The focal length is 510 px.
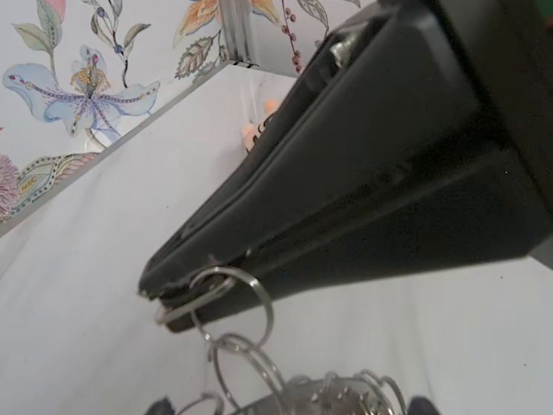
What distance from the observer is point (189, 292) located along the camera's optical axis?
110mm

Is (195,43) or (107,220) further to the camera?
(195,43)

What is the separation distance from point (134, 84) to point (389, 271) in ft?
2.400

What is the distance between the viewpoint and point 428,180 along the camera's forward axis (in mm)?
91

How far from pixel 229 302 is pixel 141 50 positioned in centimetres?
72.0

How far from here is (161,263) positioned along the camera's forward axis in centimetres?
11.1

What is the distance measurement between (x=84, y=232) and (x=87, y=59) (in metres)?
0.245

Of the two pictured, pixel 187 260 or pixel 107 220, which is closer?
pixel 187 260

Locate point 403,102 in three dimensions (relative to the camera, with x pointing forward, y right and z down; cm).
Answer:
(8.5, 2.2, -1.7)

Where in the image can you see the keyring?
(281, 400)

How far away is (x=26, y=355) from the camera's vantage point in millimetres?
474

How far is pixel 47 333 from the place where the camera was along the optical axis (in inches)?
19.17

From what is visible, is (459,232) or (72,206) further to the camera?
(72,206)

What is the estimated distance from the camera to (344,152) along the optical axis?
91 mm

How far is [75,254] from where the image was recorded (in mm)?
557

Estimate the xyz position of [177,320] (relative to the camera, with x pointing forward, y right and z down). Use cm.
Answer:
(11.4, -2.1, 2.2)

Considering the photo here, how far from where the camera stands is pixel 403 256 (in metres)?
0.098
